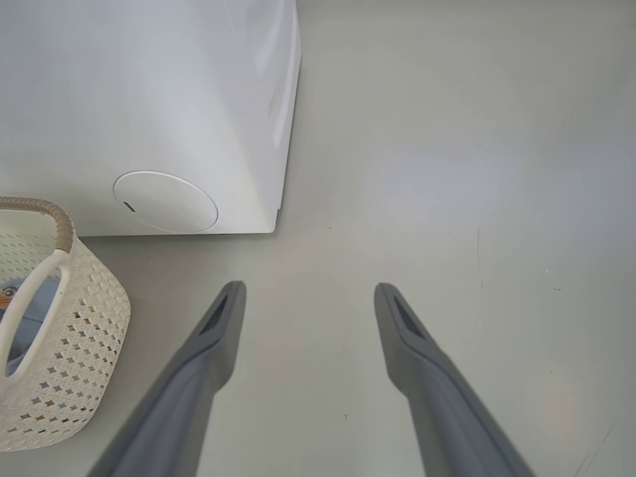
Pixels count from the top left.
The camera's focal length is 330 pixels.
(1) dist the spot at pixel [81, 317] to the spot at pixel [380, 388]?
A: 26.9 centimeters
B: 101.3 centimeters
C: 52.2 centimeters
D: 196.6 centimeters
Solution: A
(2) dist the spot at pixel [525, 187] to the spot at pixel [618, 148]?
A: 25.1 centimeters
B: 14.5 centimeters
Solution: B
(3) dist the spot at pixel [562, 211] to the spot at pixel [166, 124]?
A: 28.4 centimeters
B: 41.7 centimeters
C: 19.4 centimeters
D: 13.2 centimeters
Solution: B
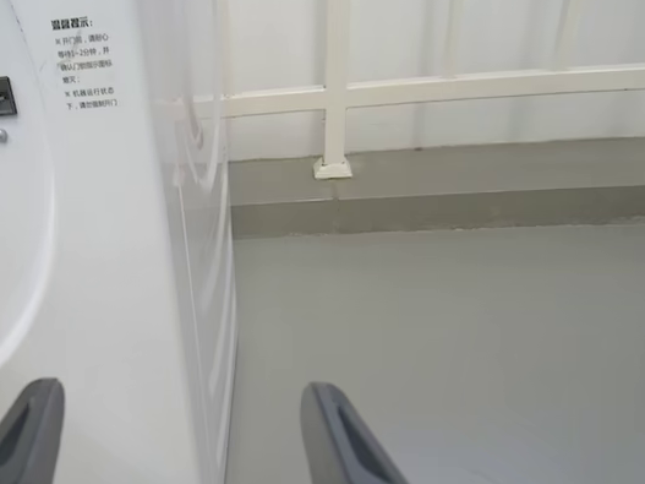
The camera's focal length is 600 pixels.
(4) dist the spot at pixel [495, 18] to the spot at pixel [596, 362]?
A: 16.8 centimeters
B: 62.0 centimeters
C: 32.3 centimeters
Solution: B
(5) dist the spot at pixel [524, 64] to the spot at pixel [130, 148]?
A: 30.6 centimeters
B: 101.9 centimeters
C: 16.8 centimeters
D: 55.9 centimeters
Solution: B
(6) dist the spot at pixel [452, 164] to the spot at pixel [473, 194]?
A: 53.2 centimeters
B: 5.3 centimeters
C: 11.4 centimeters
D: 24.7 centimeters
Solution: C
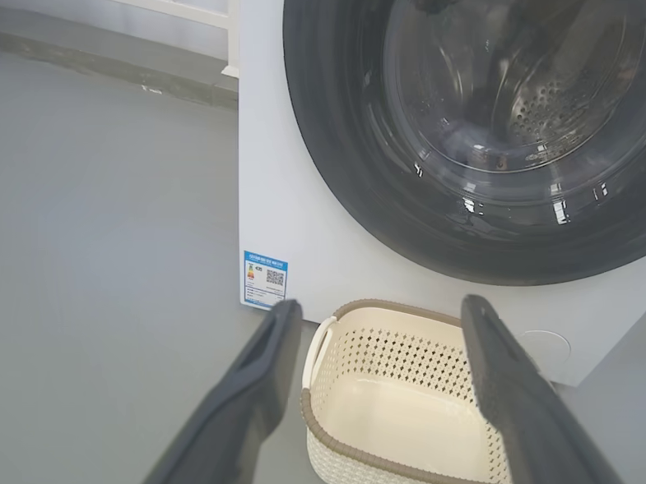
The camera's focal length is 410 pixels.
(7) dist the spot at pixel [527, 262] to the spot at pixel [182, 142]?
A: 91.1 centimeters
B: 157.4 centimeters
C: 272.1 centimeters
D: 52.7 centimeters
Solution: A
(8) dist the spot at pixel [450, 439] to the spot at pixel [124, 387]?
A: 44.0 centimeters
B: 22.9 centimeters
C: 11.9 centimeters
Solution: A
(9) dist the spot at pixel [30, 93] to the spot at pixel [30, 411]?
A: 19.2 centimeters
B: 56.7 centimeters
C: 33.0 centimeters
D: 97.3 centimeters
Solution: D
